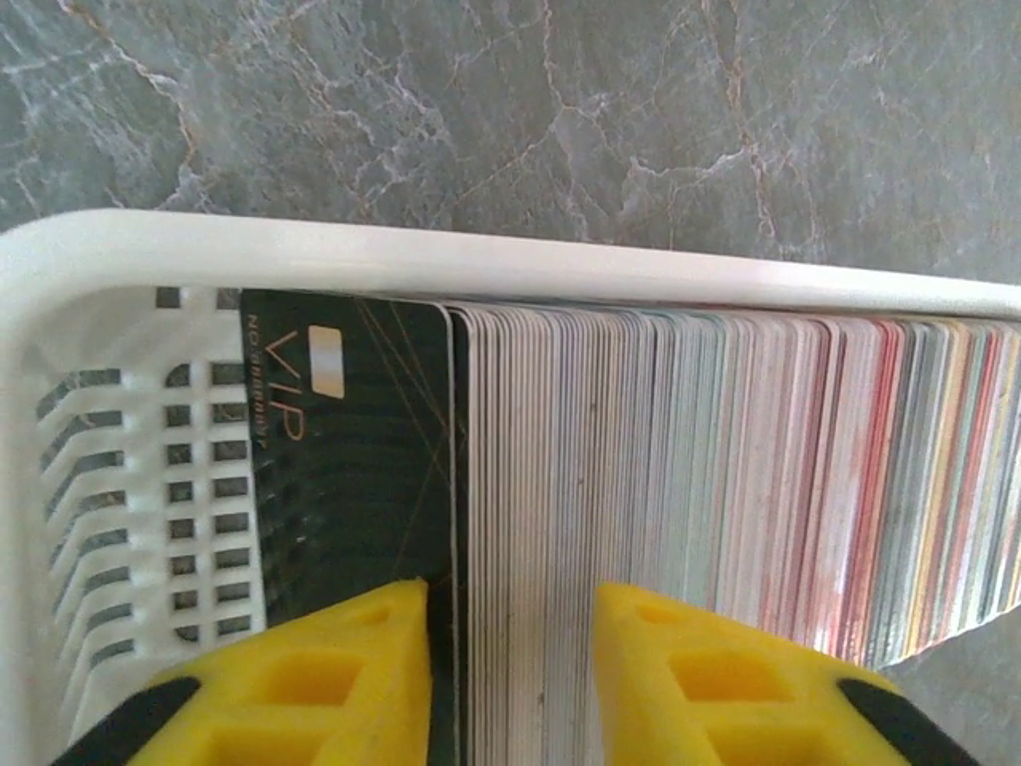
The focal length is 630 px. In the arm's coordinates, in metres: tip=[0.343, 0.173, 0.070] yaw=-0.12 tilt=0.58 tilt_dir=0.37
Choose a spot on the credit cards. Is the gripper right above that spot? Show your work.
Credit cards: at (672, 479)
Where the gripper would land: (519, 612)
Gap right in the image ≈ 0.025 m
Gap up in the image ≈ 0.018 m
Image right, in the arm's axes = (cos(yaw), sin(yaw)) = (cos(-0.12), sin(-0.12)) = (0.993, -0.120)
Image up, in the arm's axes = (-sin(yaw), cos(yaw)) = (0.120, 0.993)
Move = gap right × image right + gap up × image up = 0.025 × (0.993, -0.120) + 0.018 × (0.120, 0.993) = (0.027, 0.015) m
Goal = tip + move = (0.343, 0.173) + (0.027, 0.015) = (0.370, 0.188) m
Distance to move = √(0.027² + 0.015²) = 0.031 m
Lined up (within 0.02 m)? 0.031 ≥ 0.02, so no
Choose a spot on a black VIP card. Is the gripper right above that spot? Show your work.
Black VIP card: at (343, 465)
Where the gripper would land: (519, 612)
Gap right in the image ≈ -0.022 m
Gap up in the image ≈ 0.024 m
Image right, in the arm's axes = (cos(yaw), sin(yaw)) = (cos(-0.12), sin(-0.12)) = (0.993, -0.120)
Image up, in the arm's axes = (-sin(yaw), cos(yaw)) = (0.120, 0.993)
Move = gap right × image right + gap up × image up = -0.022 × (0.993, -0.120) + 0.024 × (0.120, 0.993) = (-0.019, 0.026) m
Goal = tip + move = (0.343, 0.173) + (-0.019, 0.026) = (0.324, 0.199) m
Distance to move = √((-0.019)² + 0.026²) = 0.032 m
Lined up (within 0.02 m)? 0.032 ≥ 0.02, so no
